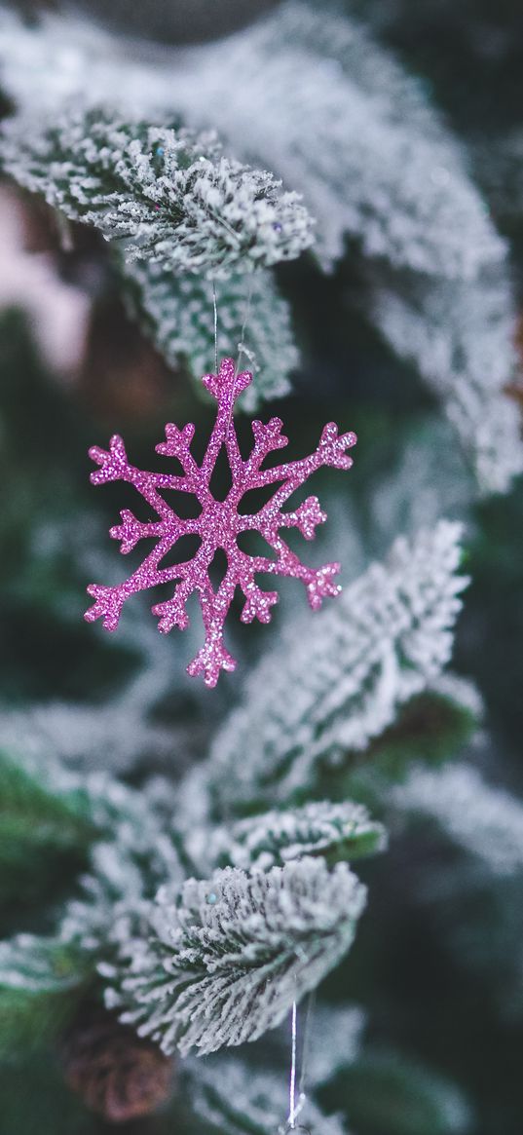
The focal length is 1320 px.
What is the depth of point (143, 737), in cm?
59.8
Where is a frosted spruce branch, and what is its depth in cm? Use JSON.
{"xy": [341, 675], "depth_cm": 44.7}
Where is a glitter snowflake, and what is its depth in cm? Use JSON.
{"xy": [219, 524], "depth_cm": 40.8}
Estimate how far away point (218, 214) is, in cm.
35.8
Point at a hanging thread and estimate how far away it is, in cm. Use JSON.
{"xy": [293, 1071], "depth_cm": 38.9}
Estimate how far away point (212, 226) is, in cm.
35.6
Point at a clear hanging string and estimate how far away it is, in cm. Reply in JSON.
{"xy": [244, 328], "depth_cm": 42.2}
